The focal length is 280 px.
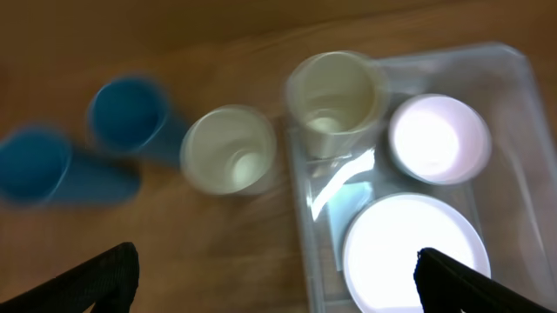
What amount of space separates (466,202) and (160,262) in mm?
476

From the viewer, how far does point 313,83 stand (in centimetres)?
32.1

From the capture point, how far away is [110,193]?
398mm

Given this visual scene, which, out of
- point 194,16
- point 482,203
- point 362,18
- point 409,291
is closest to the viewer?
point 409,291

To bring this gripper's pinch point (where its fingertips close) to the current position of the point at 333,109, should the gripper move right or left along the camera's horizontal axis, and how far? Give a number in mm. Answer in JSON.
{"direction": "right", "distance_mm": 73}

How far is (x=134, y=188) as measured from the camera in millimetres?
456

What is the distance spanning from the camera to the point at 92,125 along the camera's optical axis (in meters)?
0.313

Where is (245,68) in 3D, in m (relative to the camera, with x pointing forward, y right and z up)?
(0.499, -0.060, 0.158)

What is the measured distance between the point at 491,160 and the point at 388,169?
5.23 inches

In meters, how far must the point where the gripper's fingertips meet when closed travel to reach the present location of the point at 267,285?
0.362

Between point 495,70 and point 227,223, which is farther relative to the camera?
point 227,223

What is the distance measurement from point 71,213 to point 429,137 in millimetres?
575

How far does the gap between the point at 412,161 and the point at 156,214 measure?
39.7 centimetres

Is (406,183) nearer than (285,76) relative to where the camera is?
Yes

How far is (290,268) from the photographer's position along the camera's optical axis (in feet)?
1.390

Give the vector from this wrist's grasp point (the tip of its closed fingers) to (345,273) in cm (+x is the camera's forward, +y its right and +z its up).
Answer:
(29.0, 9.2, -12.5)

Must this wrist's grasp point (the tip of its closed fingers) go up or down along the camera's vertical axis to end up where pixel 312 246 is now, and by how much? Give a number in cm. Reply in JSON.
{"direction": "down", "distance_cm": 10.1}

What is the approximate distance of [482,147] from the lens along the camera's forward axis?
1.205ft

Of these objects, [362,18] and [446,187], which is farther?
[362,18]

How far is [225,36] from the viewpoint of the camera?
19.86 inches

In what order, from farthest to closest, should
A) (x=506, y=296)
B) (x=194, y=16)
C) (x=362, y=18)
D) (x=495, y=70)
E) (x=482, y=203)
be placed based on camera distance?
(x=362, y=18) → (x=194, y=16) → (x=482, y=203) → (x=495, y=70) → (x=506, y=296)

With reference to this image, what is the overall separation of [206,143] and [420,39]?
15.92 inches

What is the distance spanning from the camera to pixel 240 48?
0.508 meters

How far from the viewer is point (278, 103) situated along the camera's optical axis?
480 mm

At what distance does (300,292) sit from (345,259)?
0.290 ft

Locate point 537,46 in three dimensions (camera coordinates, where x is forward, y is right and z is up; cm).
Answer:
(45.9, 42.2, 18.2)

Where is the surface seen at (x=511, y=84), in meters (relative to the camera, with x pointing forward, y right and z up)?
(0.331, 0.274, 0.086)
